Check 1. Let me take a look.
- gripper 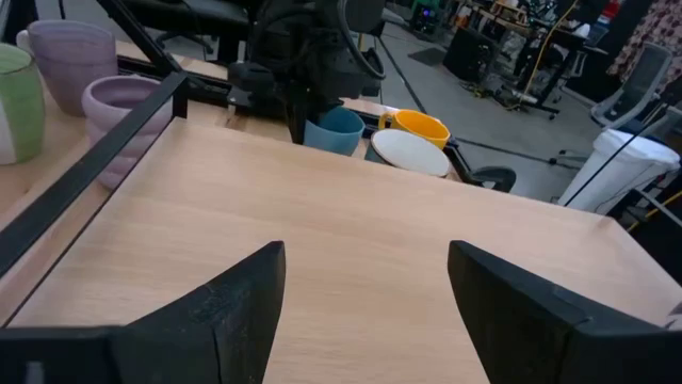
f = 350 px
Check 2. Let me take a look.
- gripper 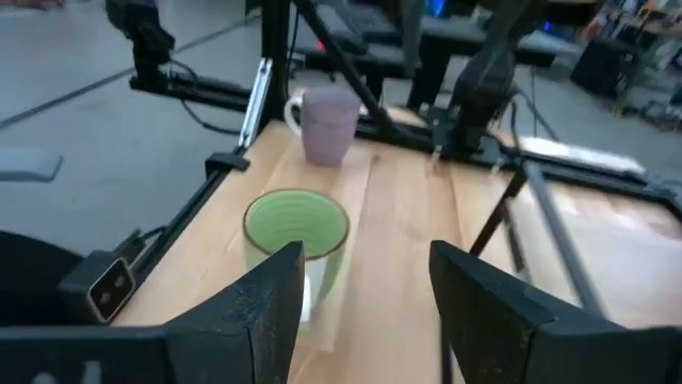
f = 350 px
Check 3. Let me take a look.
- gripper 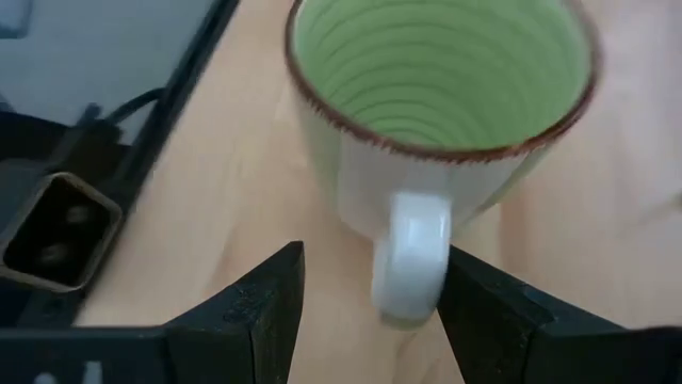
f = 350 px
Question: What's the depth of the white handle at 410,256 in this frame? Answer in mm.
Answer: It's 81 millimetres away.

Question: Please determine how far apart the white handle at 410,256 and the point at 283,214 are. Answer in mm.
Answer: About 113 millimetres.

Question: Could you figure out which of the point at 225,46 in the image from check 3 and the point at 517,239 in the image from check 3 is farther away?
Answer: That would be the point at 225,46 in the image from check 3.

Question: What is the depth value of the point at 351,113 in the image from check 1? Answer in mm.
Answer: It's 454 millimetres away.

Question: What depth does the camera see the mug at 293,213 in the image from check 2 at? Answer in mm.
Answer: Roughly 319 millimetres.

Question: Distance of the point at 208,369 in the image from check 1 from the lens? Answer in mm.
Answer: That's 55 millimetres.

